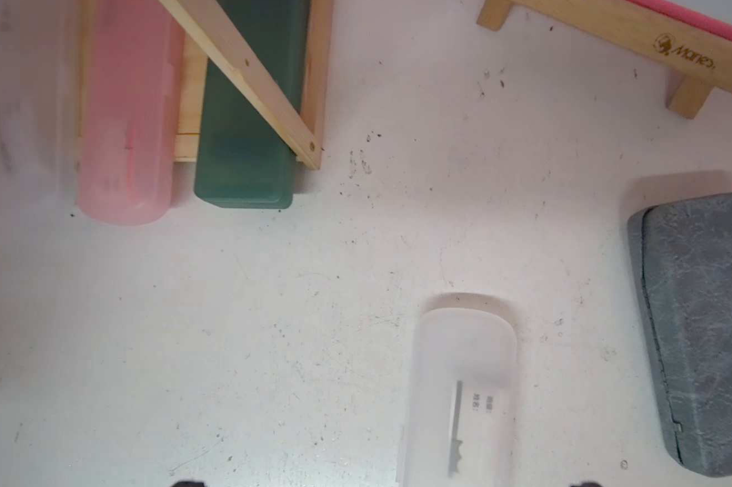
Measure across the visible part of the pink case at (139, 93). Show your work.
Real span ≈ 8.3 cm
Edge pixels: (85, 89), (179, 97)
Span in pixels = √((179 − 85)² + (97 − 89)²) = 94 px
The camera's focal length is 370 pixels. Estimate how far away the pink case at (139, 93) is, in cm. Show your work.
Depth = focal length × real span / span in pixels = 370 × 8.3 / 94 = 32.7 cm
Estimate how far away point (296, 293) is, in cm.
31.2
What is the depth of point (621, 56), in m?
0.29
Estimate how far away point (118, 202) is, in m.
0.30
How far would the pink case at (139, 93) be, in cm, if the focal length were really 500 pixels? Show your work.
Depth = focal length × real span / span in pixels = 500 × 8.3 / 94 = 44.1 cm
